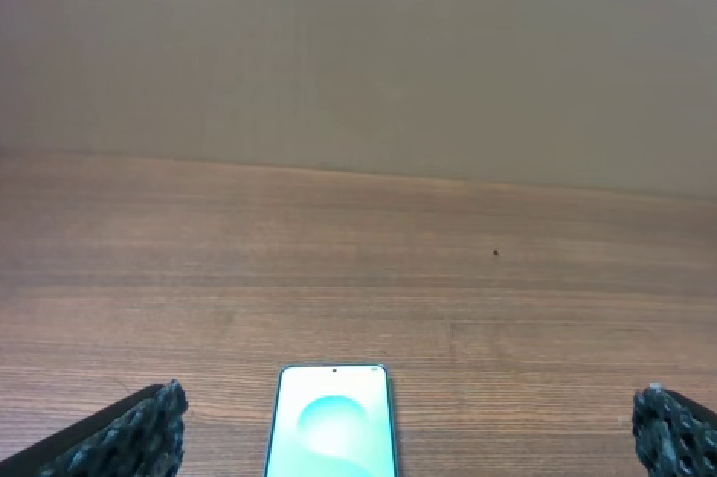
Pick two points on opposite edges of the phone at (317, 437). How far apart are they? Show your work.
Actual span ~ 6.9 cm
Edge pixels: (270, 437), (394, 437)
Span in pixels = 394 - 270 = 124 px
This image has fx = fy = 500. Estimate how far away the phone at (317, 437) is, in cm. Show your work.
Distance from the camera = focal length * actual span / span in pixels = 500 * 6.9 / 124 = 27.8 cm
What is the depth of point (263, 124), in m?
0.58
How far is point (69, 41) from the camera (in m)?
0.52
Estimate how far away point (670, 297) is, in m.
0.45
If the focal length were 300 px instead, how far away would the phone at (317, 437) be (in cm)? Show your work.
Distance from the camera = focal length * actual span / span in pixels = 300 * 6.9 / 124 = 16.7 cm
